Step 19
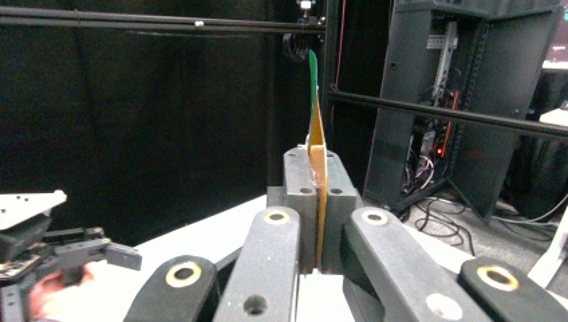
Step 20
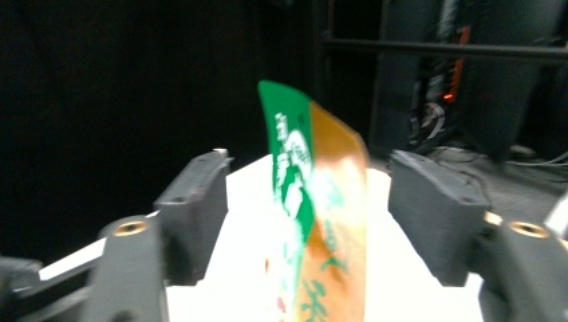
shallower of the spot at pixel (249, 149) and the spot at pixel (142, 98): spot at pixel (142, 98)
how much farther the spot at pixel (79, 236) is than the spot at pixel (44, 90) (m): 0.2
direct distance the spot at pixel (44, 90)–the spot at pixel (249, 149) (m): 0.8
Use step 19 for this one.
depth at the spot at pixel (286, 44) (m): 1.4
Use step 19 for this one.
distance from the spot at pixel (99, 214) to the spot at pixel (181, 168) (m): 0.4
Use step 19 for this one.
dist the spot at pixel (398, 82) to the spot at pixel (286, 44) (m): 0.6
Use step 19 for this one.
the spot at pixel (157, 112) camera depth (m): 1.2
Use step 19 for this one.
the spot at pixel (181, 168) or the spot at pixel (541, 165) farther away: spot at pixel (541, 165)
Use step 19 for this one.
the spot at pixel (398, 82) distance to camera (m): 1.5
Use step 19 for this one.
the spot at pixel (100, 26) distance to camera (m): 0.9
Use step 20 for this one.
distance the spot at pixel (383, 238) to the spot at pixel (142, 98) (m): 1.0
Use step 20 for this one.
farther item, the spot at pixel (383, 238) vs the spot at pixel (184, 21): spot at pixel (184, 21)
